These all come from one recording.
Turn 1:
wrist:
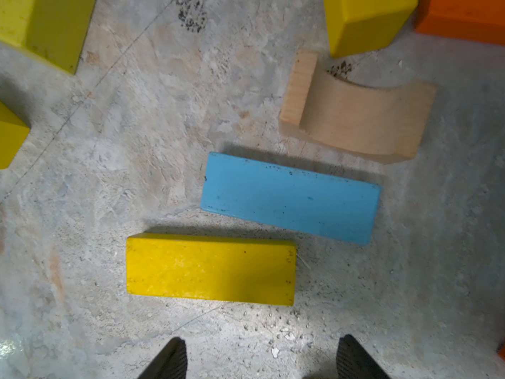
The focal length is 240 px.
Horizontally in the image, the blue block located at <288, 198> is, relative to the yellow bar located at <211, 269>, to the right.
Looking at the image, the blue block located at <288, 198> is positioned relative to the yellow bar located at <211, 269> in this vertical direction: up.
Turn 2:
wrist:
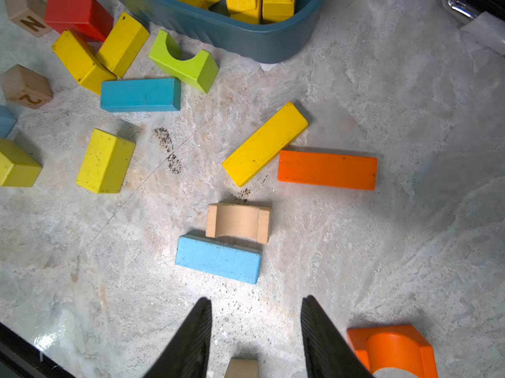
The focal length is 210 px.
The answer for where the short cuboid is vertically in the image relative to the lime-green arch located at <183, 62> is down.
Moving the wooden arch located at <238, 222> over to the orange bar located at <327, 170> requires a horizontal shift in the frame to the right.
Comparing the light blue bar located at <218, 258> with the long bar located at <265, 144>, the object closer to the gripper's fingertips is the light blue bar.
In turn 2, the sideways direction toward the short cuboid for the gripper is left.
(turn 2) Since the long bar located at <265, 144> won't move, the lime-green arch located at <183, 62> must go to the right in the image to meet it.
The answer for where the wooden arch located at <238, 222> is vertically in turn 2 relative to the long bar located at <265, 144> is down.
